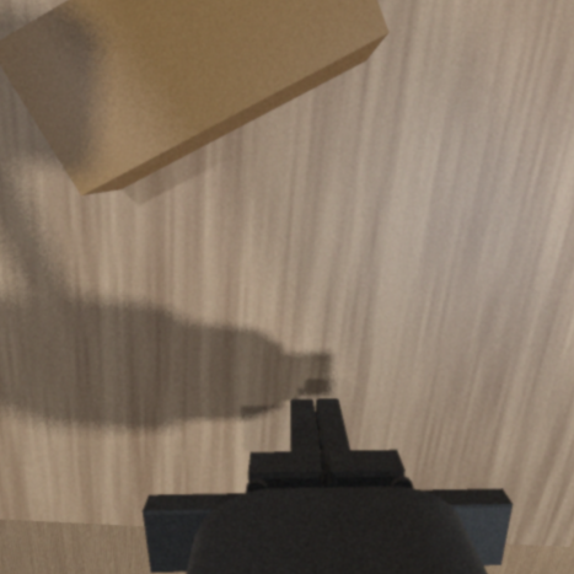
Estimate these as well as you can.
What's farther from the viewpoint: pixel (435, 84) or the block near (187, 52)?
pixel (435, 84)

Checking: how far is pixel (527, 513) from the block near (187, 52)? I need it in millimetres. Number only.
232

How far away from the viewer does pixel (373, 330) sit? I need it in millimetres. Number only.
165

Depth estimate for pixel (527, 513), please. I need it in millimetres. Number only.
191

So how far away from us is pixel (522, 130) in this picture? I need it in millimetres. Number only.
144

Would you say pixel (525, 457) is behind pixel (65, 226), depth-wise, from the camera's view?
Yep.

